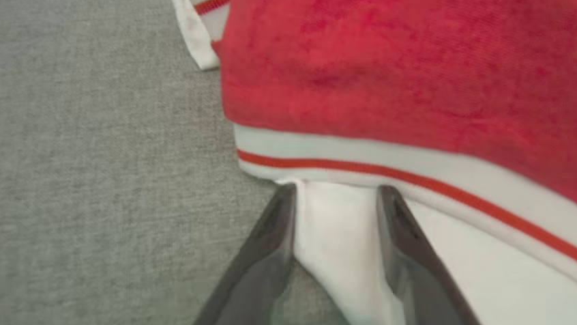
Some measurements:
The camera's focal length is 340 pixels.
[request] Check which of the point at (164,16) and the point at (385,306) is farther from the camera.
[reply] The point at (164,16).
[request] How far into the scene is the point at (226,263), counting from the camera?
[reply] Approximately 9.6 cm.
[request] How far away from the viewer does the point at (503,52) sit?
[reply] Approximately 7.4 cm.
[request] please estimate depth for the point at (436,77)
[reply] Approximately 8.0 cm.
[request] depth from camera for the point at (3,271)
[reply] Approximately 9.6 cm.
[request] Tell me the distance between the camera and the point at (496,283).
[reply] Approximately 8.7 cm.
